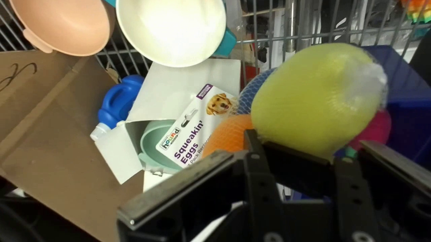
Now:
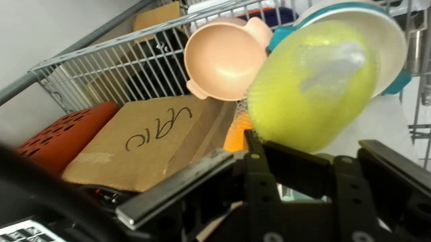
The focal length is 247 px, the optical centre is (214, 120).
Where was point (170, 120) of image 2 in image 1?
[10, 76]
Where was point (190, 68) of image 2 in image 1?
[22, 13]
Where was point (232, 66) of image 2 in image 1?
[82, 17]
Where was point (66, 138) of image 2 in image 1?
out of view
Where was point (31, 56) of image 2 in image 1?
out of view
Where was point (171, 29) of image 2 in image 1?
out of view
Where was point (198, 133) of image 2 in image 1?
[36, 90]
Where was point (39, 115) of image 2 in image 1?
out of view
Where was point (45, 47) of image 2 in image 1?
out of view
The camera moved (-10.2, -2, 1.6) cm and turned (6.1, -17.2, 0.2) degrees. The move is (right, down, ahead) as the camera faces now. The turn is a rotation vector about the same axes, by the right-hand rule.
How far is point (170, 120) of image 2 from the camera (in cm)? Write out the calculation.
Same point in image 1: (10, 76)
Lens distortion: small
With the camera's turn undone = (10, 76) rotated by (-6.1, 17.2, -0.2) degrees = (114, 108)
Shift in x = 114 - 170 = -56 px
Pixels from centre = 114 - 214 = -100 px
Depth = (focal length · move right - pixels from centre · move ahead) / shift = (247 · (-10.2) - (-100) · 1.6) / (-56) = (-2519.4 - (-160)) / (-56) = -2359.4 / (-56) = 42.1 cm
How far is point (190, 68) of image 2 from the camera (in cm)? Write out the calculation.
Same point in image 1: (22, 13)
Lens distortion: small
With the camera's turn undone = (22, 13) rotated by (-6.1, 17.2, -0.2) degrees = (125, 57)
Shift in x = 125 - 190 = -65 px
Pixels from centre = 125 - 214 = -89 px
Depth = (focal length · move right - pixels from centre · move ahead) / shift = (247 · (-10.2) - (-89) · 1.6) / (-65) = (-2519.4 - (-142.4)) / (-65) = -2377 / (-65) = 36.6 cm
